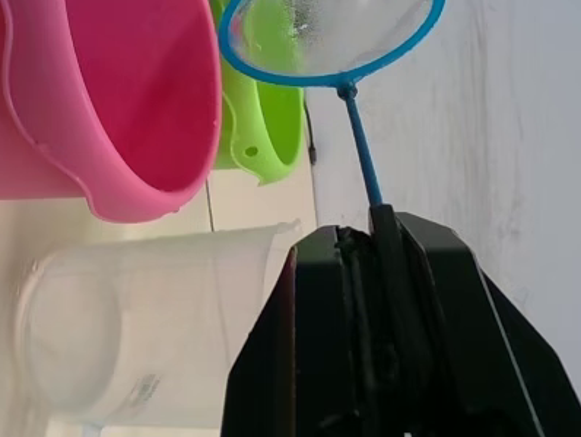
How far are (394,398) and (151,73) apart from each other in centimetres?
18.5

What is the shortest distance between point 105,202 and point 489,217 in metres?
0.628

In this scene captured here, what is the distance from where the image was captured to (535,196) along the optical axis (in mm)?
688

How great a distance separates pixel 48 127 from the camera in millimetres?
146

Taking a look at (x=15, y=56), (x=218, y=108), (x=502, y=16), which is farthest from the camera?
(x=502, y=16)

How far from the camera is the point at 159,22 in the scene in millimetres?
215

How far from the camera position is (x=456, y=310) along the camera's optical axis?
0.063m

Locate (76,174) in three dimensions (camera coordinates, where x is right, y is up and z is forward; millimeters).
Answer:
(-56, 12, 154)

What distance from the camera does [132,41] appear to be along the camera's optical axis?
216 mm

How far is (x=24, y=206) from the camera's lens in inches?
9.26

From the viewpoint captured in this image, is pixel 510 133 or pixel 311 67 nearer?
pixel 311 67

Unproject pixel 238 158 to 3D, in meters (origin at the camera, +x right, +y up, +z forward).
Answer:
(-0.026, 0.030, 0.293)

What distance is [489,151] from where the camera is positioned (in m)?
0.699

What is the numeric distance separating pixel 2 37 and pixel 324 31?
9.5 cm

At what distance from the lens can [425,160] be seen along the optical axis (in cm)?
72.0

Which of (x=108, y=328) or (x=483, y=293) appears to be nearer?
(x=483, y=293)

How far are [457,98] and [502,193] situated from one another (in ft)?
0.431

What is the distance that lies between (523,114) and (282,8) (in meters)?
0.569

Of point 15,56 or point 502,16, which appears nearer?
point 15,56

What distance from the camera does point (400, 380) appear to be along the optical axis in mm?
63

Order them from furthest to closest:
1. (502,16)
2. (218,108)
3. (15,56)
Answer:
(502,16), (218,108), (15,56)

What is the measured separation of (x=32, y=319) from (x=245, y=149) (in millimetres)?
124

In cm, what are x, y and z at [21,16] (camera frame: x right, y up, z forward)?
(-6.2, 4.7, 13.7)
